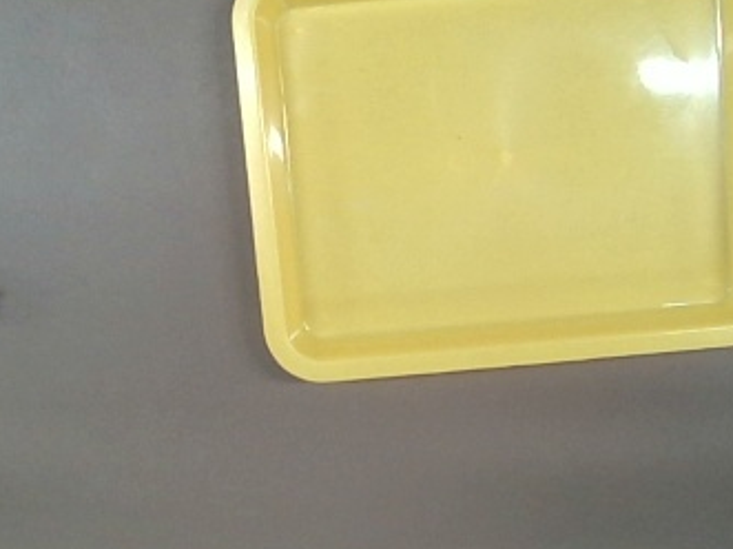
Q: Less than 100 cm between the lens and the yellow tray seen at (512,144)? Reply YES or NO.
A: YES
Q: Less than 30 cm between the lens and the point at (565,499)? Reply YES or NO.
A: NO
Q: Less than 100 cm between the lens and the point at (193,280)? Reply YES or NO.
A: YES
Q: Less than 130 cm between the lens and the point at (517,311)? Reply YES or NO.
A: YES
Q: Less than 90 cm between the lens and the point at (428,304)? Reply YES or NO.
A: YES
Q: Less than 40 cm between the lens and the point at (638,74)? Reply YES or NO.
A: NO
